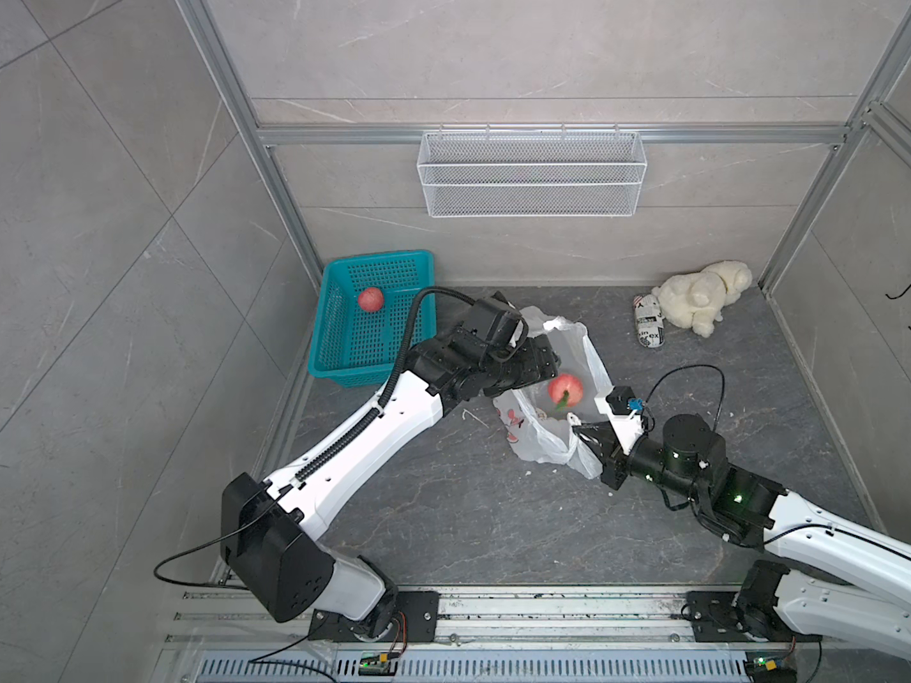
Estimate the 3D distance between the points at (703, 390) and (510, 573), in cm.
55.6
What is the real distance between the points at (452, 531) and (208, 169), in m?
0.781
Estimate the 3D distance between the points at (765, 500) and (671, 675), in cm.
36.7
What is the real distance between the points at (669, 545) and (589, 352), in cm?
37.6
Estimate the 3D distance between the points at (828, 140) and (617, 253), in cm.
49.4
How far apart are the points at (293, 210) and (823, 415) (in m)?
1.290
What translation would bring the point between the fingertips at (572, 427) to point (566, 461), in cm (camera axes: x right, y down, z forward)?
-0.8, 5.6, 1.1
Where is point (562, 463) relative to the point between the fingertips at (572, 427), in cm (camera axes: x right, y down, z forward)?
-1.5, 6.2, 1.6
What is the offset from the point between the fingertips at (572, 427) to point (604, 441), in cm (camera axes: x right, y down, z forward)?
3.8, 0.5, -6.7
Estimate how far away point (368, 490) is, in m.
0.898
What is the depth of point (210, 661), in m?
0.723
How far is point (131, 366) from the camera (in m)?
0.668
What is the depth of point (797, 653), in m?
0.722
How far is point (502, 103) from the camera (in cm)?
91.4
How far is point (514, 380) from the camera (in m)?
0.671
